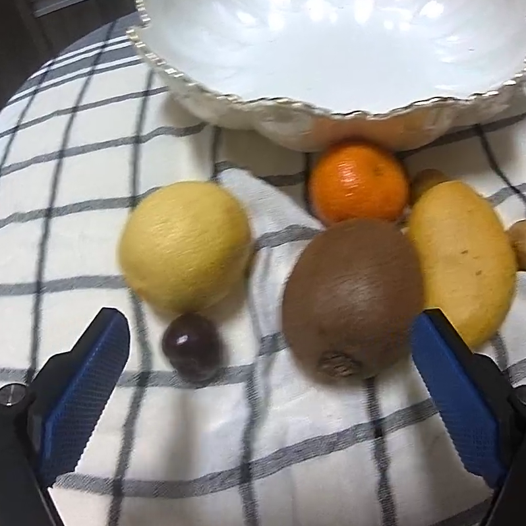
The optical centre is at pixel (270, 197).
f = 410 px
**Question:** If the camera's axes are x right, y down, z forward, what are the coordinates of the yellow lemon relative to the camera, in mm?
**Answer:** (-31, 15, 149)

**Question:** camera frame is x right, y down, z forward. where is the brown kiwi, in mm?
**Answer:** (28, 30, 132)

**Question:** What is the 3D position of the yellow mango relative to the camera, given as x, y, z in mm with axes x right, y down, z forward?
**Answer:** (78, 21, 150)

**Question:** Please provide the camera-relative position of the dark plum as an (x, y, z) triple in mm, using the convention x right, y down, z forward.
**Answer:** (-30, 55, 151)

